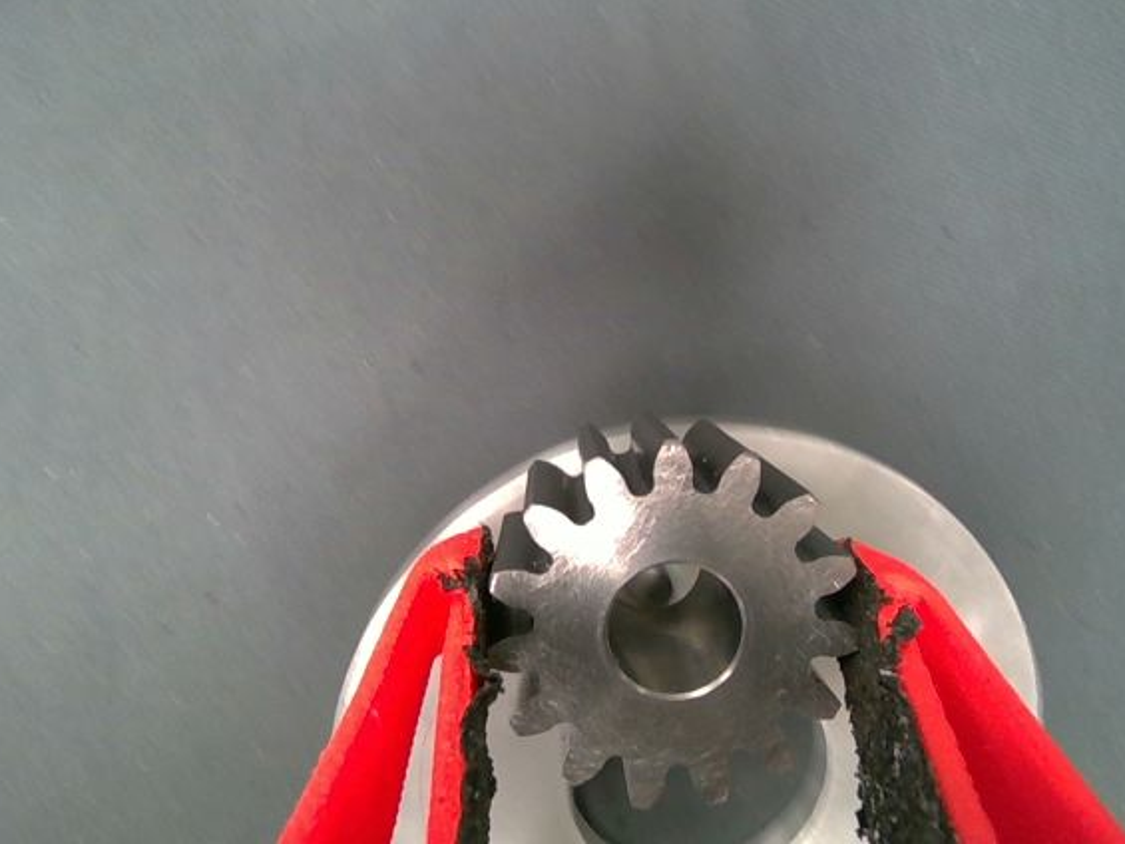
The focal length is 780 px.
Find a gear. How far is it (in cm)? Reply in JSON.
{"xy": [685, 606], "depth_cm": 9.2}
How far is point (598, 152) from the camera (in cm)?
12.9
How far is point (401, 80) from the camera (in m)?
0.125
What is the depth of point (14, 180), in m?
0.122
